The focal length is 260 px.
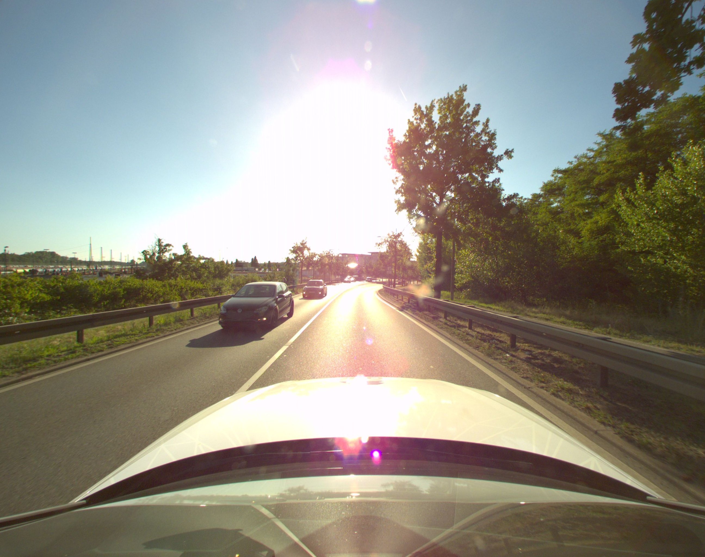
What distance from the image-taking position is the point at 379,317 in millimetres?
10240

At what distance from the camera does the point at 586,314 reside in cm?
986

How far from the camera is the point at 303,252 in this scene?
113ft

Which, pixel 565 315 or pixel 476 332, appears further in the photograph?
pixel 565 315

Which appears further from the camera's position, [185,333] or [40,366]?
[185,333]

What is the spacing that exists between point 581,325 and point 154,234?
950 inches

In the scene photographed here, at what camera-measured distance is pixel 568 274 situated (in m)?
14.1

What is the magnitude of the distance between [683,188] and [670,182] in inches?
18.2

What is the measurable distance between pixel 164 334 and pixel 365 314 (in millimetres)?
6910

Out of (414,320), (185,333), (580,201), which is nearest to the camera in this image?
(185,333)

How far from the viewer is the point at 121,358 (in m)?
5.25

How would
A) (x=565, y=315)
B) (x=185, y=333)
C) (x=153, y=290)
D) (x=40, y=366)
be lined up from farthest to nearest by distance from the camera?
1. (x=153, y=290)
2. (x=565, y=315)
3. (x=185, y=333)
4. (x=40, y=366)

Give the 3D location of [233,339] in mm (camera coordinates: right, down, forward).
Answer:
(-3179, 1590, 6758)

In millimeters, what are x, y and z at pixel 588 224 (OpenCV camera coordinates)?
(13703, -3054, 15620)

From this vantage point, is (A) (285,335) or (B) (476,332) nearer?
(B) (476,332)

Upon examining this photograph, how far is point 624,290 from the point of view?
12.3 meters

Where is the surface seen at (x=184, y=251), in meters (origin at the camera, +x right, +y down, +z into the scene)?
(-14.26, -2.07, 21.76)

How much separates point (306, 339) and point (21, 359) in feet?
16.3

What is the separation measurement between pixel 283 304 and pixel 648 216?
13788mm

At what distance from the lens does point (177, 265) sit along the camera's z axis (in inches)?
756

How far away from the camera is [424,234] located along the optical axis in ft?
42.3

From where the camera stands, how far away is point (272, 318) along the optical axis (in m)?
8.67

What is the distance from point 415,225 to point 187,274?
19935 millimetres
